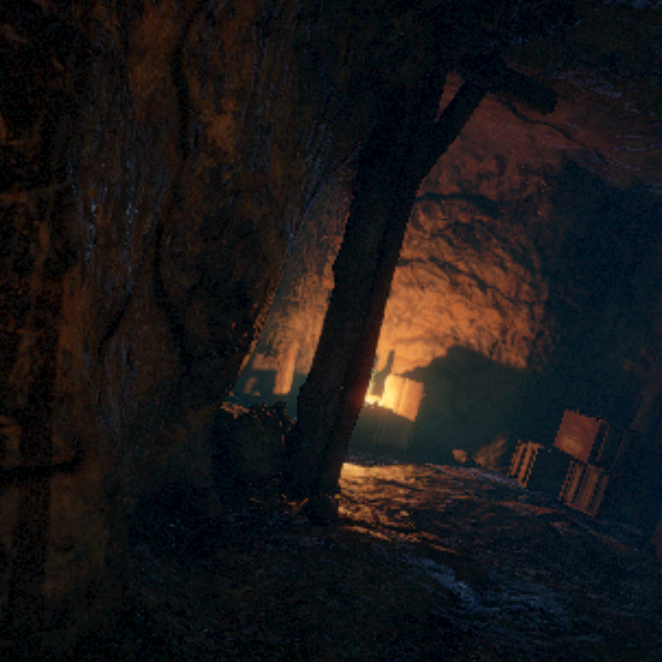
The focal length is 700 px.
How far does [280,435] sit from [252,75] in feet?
11.1

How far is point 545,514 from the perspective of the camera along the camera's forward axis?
25.9 feet

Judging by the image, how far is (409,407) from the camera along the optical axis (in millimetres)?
10653

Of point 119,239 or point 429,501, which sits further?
point 429,501

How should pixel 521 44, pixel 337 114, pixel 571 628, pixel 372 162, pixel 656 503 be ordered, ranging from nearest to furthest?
pixel 571 628
pixel 337 114
pixel 372 162
pixel 521 44
pixel 656 503

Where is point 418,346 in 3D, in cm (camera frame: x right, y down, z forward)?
(144, 30, 1155)

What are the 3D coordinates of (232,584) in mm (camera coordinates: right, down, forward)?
(-609, 1559, 4118)

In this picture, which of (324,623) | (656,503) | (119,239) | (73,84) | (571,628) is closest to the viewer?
(73,84)

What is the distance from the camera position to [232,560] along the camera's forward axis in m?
4.38

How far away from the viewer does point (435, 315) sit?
447 inches

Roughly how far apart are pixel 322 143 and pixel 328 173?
720 millimetres

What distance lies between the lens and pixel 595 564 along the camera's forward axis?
698 centimetres

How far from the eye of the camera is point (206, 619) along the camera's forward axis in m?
3.61

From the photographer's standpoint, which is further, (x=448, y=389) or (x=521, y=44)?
(x=448, y=389)

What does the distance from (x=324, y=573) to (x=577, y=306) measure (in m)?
7.73

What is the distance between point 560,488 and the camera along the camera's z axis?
385 inches

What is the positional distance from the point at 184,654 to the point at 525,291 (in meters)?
8.95

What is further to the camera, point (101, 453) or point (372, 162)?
point (372, 162)

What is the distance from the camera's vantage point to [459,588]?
16.2 ft

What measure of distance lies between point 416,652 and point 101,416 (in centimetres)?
224

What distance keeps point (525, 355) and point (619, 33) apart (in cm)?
536

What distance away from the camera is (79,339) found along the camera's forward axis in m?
2.95

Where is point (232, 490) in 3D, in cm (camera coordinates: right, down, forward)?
(-90, 147, 627)
